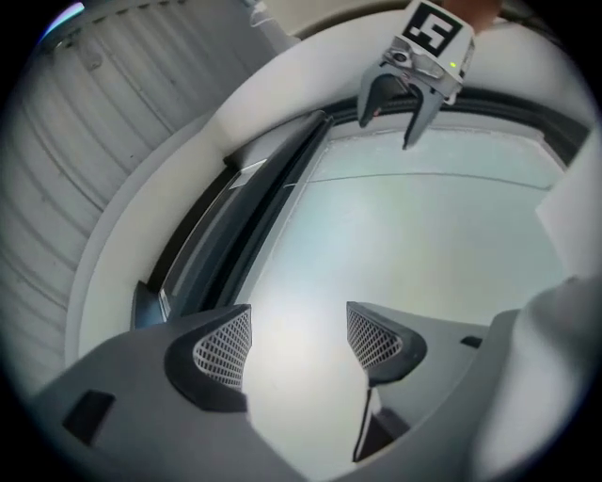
Depth estimate for the spot at pixel (383, 198), please. In centimetres, please. Answer in JSON. Answer: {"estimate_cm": 22.0}
is the spot at pixel (269, 152) further away than 35 cm from cam
Answer in JSON. Answer: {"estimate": true}
Given the spot at pixel (261, 263) and the spot at pixel (225, 237), return the one farther from the camera. Answer in JSON. Answer: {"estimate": "spot at pixel (261, 263)"}
Which is nearer to us in this shot, the spot at pixel (396, 286) or the spot at pixel (351, 260)? Answer in JSON. Answer: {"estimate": "spot at pixel (396, 286)"}
need distance the spot at pixel (334, 273) to the spot at pixel (396, 286)
In centimetres, please. Answer in JSON. Answer: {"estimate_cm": 8.2}
What depth would a depth sensor at the camera report for the spot at pixel (334, 273)? In centimetres, please. Answer in JSON. Answer: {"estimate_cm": 19.2}
Say how far the spot at pixel (261, 263) is from the spot at pixel (383, 198). In centimetres, please. Answer in JSON. Answer: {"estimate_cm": 24.3}
